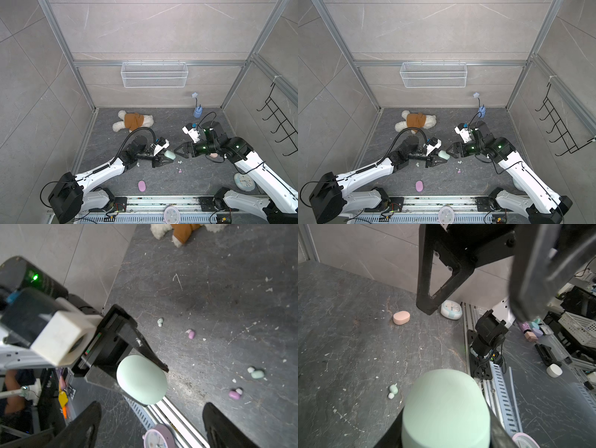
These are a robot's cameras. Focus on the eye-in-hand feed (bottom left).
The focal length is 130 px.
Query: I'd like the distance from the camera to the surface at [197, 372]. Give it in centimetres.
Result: 33.5 centimetres
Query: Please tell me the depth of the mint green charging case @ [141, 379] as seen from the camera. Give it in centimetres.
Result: 13.5 centimetres
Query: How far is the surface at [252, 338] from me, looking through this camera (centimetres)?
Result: 27.3 centimetres
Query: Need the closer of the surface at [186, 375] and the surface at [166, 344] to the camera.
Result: The surface at [186, 375]
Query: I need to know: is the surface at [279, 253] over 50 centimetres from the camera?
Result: No
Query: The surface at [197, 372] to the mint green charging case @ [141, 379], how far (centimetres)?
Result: 24.9 centimetres
